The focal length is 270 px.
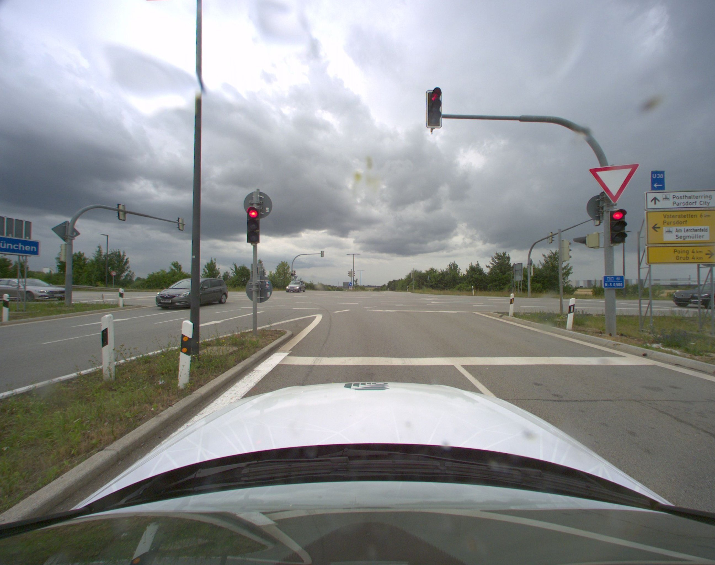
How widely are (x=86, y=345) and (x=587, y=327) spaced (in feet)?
45.5

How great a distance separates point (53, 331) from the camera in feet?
27.5

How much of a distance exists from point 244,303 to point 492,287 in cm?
3663

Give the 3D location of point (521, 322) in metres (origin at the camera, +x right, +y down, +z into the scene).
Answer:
(5.88, 1.51, 9.92)

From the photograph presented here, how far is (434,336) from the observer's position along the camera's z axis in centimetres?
749

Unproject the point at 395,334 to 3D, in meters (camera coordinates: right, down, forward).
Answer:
(0.96, 1.53, 7.76)

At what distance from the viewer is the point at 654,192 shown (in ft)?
27.9

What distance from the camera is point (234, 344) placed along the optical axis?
19.1 feet

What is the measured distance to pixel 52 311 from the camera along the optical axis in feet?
40.5

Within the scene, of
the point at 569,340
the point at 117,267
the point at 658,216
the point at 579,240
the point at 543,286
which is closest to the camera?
the point at 569,340

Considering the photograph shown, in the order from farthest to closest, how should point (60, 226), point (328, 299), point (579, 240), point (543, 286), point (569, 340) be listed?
point (543, 286), point (328, 299), point (60, 226), point (579, 240), point (569, 340)

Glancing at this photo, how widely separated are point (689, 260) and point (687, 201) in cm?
183

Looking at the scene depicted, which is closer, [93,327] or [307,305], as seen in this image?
[93,327]

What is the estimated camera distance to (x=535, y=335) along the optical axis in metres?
7.51

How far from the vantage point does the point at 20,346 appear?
21.0ft

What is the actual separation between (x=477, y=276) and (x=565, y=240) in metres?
32.4

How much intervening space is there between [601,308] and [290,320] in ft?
60.4

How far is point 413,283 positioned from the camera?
48.4 m

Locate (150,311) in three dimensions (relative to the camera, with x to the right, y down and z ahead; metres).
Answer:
(-10.33, 1.49, 13.03)

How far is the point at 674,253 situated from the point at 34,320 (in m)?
22.4

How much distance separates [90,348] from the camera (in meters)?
6.20

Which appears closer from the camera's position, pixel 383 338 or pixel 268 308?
pixel 383 338

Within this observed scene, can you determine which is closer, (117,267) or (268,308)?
(268,308)
